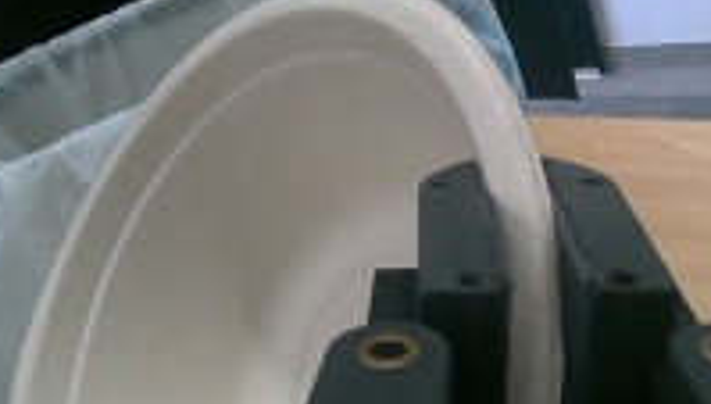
What is the depth value of the bowl at (262,327), in cm?
=> Looks like 20.5 centimeters.
Estimate the depth separation of the spot at pixel (709,194) relative to the spot at pixel (148,33). Report lengths in cm.
=> 9.8 centimeters, approximately.
What's the range from the camera to the spot at pixel (552,5), in cm?
=> I'd estimate 177.3 centimeters.
Please estimate how far the bowl at (262,327) lies from the spot at pixel (709,194). Report lengths in cm.
=> They're about 37.3 centimeters apart.
Q: distance between the spot at pixel (376,237) and the spot at pixel (552,5), in cm?
=> Roughly 171.2 centimeters in a straight line.
What's the distance to the spot at pixel (151,184) from the camera position, in cm?
=> I'd say 20.5 centimeters.
Estimate the true distance between the spot at pixel (148,33) and the spot at pixel (276,212). Report lengths in cm.
=> Estimated: 21.0 centimeters.
